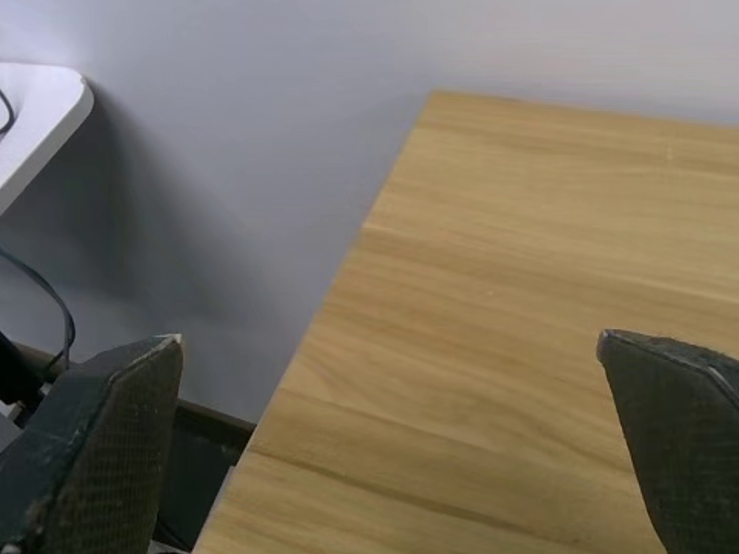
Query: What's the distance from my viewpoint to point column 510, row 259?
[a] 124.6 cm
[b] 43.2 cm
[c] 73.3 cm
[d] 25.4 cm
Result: [d] 25.4 cm
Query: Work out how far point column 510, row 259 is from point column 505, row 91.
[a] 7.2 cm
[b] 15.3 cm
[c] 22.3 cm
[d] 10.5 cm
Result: [d] 10.5 cm
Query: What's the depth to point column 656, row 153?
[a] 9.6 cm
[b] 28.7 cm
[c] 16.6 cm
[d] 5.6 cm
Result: [b] 28.7 cm
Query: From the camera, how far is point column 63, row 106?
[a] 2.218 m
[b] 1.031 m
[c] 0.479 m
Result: [c] 0.479 m
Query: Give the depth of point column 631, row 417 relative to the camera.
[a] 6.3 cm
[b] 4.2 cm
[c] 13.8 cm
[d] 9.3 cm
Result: [d] 9.3 cm
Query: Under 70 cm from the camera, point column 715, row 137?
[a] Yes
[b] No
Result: [a] Yes
